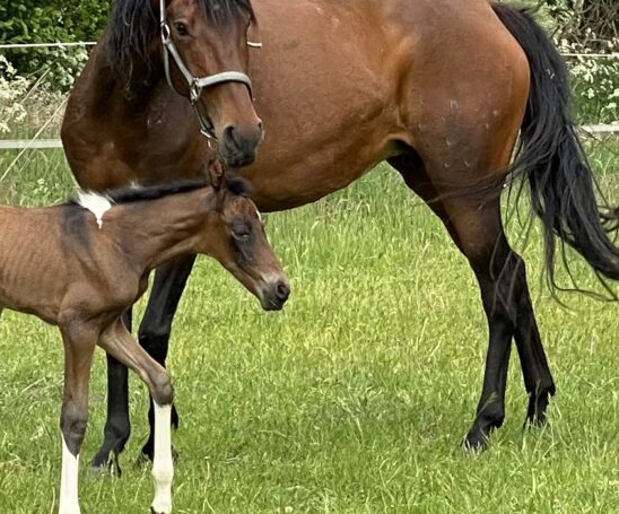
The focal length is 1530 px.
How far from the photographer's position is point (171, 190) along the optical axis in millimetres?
5063

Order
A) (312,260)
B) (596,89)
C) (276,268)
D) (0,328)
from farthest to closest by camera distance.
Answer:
(596,89) > (312,260) > (0,328) > (276,268)

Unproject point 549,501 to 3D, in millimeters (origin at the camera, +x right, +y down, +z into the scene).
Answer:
(802, 816, 5220)

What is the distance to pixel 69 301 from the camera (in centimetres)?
497

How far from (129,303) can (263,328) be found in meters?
3.47

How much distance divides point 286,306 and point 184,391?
194cm

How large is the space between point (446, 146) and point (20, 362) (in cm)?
259

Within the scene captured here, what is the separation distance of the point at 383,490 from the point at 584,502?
0.70 m

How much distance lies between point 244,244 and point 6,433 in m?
1.98

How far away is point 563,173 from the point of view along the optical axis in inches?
262

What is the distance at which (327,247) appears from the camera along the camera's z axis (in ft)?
34.6

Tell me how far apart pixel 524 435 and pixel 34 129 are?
5.84 metres

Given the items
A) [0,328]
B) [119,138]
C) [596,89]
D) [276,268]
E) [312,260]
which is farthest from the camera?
[596,89]

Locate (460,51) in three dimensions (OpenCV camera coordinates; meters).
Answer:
(0.64, -0.87, 6.51)

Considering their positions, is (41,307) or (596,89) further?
(596,89)

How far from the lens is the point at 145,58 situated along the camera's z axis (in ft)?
18.3

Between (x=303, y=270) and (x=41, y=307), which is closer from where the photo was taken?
(x=41, y=307)

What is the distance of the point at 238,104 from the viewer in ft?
17.0

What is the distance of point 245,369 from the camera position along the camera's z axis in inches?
300

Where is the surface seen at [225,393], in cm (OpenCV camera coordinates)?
(-39, 63, 709)

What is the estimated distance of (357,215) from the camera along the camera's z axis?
11.6 meters

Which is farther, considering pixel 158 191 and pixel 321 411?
pixel 321 411

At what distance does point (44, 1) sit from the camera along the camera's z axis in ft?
52.3
